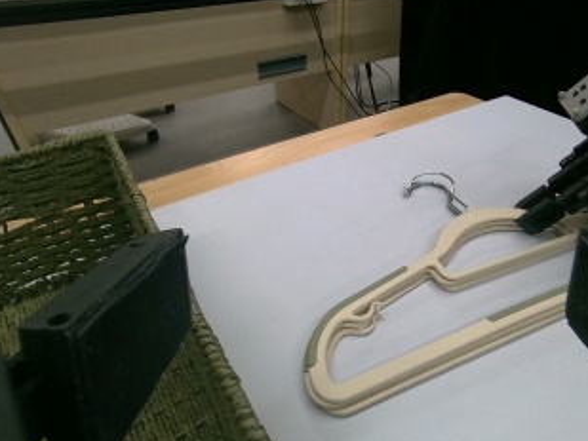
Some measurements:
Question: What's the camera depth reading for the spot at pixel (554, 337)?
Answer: The depth at the spot at pixel (554, 337) is 0.9 feet.

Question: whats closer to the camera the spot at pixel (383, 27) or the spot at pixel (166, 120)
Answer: Comparing the spot at pixel (383, 27) with the spot at pixel (166, 120), the nearer to the camera is the spot at pixel (383, 27).

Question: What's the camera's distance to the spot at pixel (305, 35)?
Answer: The camera is separated from the spot at pixel (305, 35) by 5.1 feet.

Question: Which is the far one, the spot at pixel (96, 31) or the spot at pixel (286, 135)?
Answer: Seen from the camera, of the spot at pixel (96, 31) and the spot at pixel (286, 135) the further one is the spot at pixel (286, 135).

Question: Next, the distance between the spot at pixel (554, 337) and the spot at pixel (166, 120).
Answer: distance from the spot at pixel (554, 337) to the spot at pixel (166, 120) is roughly 6.8 feet

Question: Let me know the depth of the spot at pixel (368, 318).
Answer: The distance between the lens and the spot at pixel (368, 318) is 1.0 feet.

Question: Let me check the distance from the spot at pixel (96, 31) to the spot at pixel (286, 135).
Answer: Taking depth into account, the spot at pixel (96, 31) and the spot at pixel (286, 135) are 2.9 feet apart.

